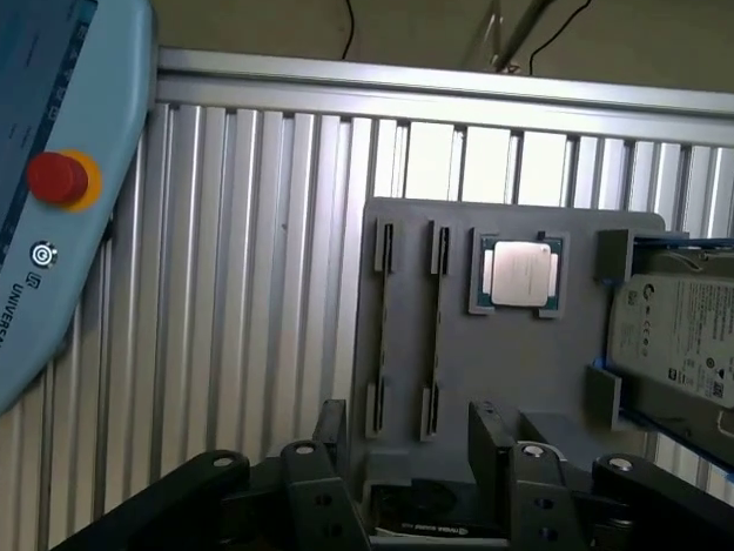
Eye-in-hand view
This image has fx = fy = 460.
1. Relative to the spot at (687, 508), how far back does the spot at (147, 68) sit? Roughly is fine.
20 centimeters behind.
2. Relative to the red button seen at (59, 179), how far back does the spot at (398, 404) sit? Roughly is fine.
6 centimeters behind.
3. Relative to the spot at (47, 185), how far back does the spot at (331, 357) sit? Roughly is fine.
7 centimeters behind.
